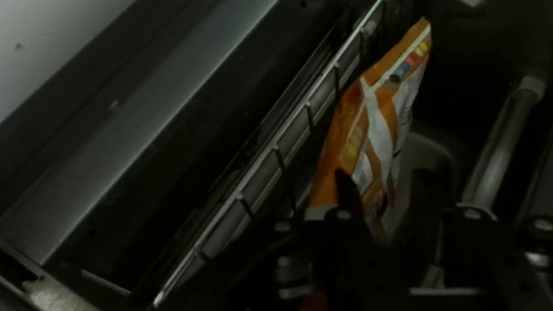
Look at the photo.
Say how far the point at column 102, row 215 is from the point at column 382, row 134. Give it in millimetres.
Approximately 119 millimetres.

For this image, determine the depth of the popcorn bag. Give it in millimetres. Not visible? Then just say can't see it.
Approximately 186 millimetres.

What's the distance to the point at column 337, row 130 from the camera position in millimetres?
Approximately 180 millimetres.

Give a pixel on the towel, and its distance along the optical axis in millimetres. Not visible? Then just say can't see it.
can't see it

